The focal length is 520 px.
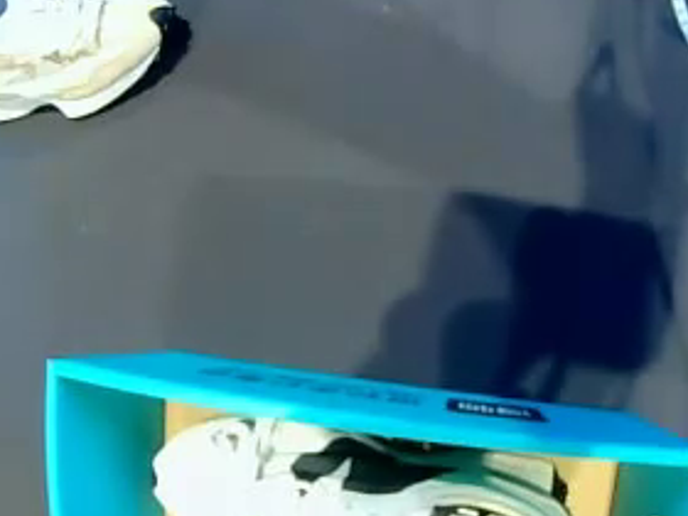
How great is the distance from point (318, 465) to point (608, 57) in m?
0.379

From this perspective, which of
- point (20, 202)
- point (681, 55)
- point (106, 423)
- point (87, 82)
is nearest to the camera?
point (106, 423)

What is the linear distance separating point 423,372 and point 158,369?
0.183 m

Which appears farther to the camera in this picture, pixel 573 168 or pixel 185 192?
pixel 185 192

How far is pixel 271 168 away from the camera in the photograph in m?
0.411

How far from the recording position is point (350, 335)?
1.234 ft

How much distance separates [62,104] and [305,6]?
0.817ft

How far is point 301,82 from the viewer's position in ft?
1.372

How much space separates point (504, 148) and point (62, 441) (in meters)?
0.364

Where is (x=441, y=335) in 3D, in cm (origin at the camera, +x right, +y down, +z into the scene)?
(6.9, 5.5, 36.1)

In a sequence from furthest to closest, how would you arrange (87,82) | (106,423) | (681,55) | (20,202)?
(20,202) > (87,82) > (681,55) > (106,423)

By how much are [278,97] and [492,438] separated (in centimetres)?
32.2

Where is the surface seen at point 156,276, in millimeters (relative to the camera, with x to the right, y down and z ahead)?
(-160, 11, 421)

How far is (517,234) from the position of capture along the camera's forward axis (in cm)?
36.0

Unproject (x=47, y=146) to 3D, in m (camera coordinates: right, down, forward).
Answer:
(-0.317, -0.125, 0.478)

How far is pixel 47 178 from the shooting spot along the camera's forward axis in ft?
1.545

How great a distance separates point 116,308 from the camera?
16.79 inches

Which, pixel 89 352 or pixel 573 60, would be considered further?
pixel 89 352

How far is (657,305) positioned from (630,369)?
2.07 inches

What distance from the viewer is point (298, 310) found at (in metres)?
0.388

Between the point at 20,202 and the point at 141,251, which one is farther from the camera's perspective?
the point at 20,202

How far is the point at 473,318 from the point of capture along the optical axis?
358mm

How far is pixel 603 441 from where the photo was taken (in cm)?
21.2
